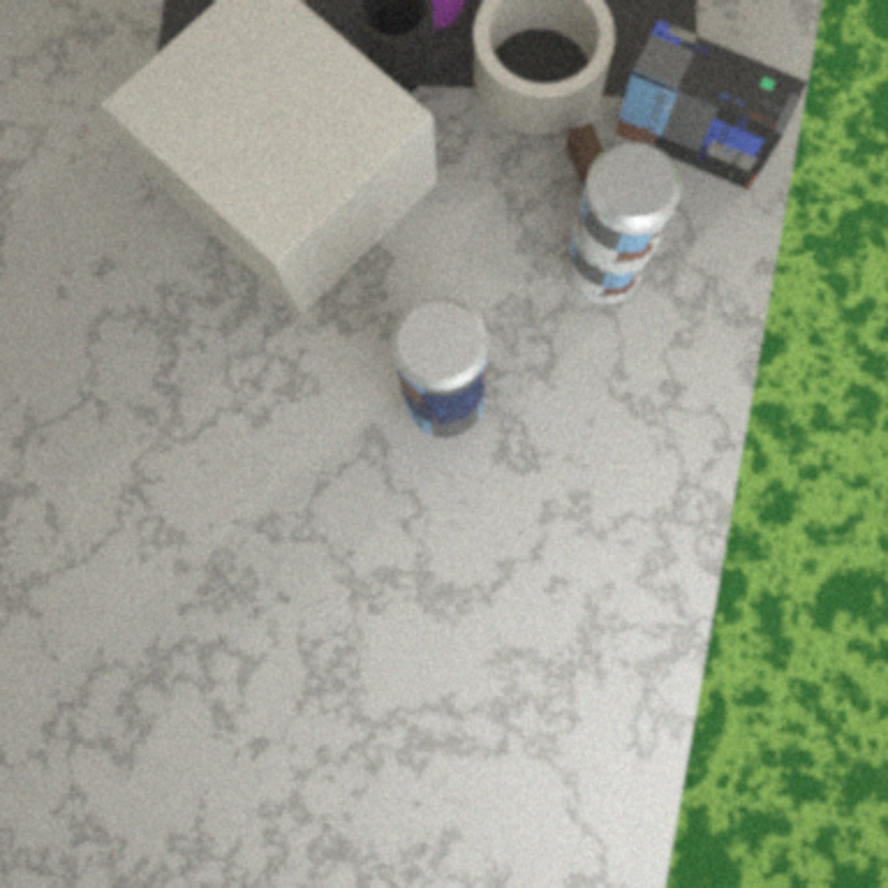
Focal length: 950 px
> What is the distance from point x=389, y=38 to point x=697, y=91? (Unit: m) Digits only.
0.201
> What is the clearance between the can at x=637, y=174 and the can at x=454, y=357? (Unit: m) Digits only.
0.092
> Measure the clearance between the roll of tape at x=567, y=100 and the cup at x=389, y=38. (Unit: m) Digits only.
0.028
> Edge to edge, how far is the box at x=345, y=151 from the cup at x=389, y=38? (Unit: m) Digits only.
0.019
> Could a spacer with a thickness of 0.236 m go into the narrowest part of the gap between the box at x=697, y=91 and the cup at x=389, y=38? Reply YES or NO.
NO
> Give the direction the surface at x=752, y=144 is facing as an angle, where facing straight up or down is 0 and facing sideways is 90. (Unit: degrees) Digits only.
90
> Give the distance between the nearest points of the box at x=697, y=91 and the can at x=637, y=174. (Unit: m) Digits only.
0.072
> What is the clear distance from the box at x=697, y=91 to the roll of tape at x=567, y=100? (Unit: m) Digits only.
0.021
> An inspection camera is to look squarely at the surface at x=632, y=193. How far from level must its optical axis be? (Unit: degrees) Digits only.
90
